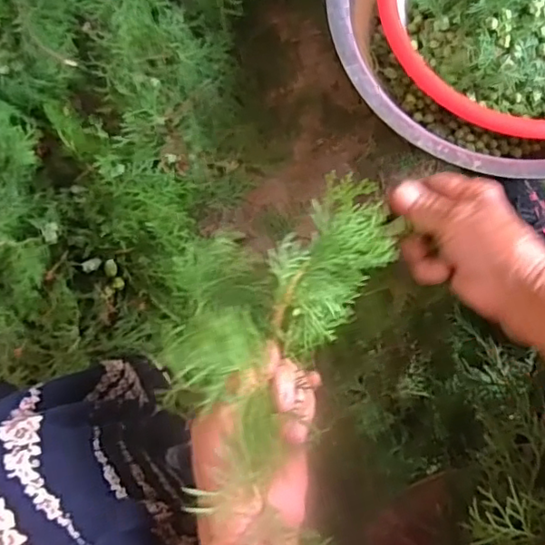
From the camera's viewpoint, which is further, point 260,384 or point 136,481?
point 136,481

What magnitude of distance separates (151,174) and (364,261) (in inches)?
17.71

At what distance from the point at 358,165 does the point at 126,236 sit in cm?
30.6

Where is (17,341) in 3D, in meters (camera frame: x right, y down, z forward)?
(-0.288, 0.075, 0.766)

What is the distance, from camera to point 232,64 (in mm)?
782

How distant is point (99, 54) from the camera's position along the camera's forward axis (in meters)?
0.765

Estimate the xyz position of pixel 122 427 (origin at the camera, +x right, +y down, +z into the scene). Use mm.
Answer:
(-94, 101, 425)

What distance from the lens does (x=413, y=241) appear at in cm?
39.8

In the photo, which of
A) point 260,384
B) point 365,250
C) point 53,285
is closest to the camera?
point 260,384

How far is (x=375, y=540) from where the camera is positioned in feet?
1.477

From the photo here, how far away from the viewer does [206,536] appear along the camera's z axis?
1.100ft

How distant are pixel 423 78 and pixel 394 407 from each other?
38.8cm

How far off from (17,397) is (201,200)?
417 mm

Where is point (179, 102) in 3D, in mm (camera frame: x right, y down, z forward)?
(-114, -223, 779)

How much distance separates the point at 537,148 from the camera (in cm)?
71.3

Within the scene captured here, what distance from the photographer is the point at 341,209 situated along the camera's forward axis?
352mm

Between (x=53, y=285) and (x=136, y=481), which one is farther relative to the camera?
(x=53, y=285)

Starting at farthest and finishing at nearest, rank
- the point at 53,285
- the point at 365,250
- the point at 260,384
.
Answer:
the point at 53,285 → the point at 365,250 → the point at 260,384

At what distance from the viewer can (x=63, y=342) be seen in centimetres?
74.4

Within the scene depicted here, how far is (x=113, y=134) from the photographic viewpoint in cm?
78.5

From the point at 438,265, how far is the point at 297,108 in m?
0.474

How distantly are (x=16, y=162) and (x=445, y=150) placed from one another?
1.675ft
